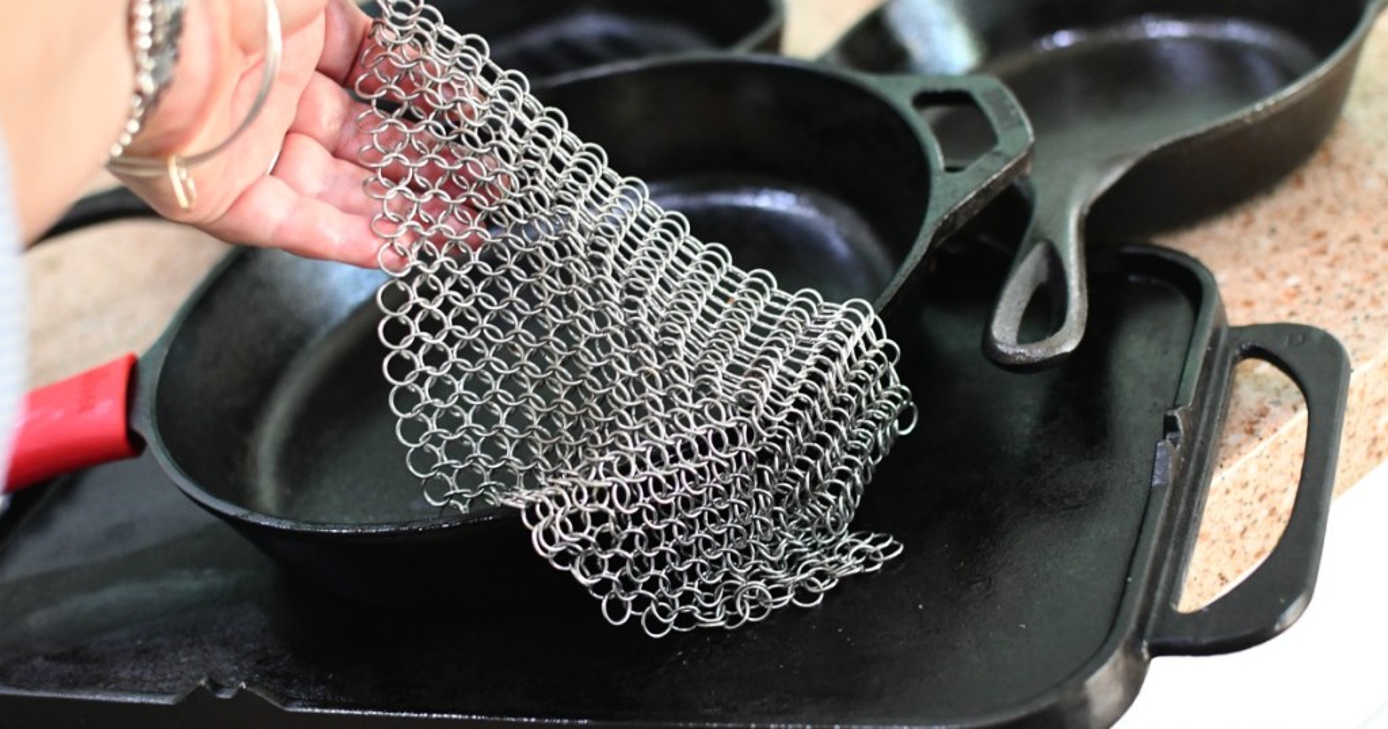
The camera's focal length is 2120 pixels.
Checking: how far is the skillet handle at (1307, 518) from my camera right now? Estimated at 61.2 centimetres.
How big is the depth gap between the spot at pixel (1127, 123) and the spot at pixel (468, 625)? By about 17.8 centimetres.
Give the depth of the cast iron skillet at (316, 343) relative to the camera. 77.8 centimetres or so.
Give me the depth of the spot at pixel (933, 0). Roughly 87.4 centimetres.
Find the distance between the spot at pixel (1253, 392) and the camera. I'd estimate 70.2 centimetres.
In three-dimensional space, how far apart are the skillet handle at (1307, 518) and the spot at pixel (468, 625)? Estimated: 25.3 centimetres.
